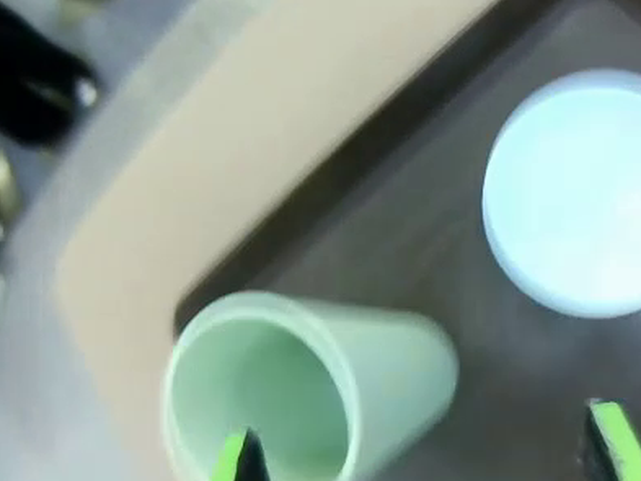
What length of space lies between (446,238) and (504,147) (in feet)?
0.265

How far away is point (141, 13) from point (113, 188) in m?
1.489

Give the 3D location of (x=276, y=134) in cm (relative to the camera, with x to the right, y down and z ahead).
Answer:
(-3.1, -7.4, 41.0)

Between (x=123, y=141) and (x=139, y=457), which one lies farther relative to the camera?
(x=123, y=141)

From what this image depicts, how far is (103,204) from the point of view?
49.1 centimetres

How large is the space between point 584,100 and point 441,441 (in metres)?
0.209

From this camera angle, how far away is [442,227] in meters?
0.343

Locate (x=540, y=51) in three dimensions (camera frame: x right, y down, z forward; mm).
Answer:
(129, -113, 323)

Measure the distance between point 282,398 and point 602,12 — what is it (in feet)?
0.930

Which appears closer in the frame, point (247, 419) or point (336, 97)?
point (247, 419)

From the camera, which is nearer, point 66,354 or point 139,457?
point 139,457

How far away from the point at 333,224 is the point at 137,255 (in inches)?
7.08

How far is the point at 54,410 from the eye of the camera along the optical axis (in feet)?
5.863

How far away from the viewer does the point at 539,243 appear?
264 mm

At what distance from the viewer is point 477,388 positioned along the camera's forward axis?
32.6cm

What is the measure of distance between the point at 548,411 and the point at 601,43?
21.6 cm

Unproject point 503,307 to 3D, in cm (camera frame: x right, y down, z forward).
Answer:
(10.3, 3.8, 32.3)

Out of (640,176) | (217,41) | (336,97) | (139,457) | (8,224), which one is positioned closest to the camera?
(640,176)

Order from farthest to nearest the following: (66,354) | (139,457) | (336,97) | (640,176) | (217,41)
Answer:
(66,354), (217,41), (139,457), (336,97), (640,176)

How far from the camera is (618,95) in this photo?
9.88 inches

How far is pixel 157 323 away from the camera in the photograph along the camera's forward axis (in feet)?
1.471

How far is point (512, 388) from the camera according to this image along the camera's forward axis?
0.316 meters

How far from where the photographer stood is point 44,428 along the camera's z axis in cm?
181.2
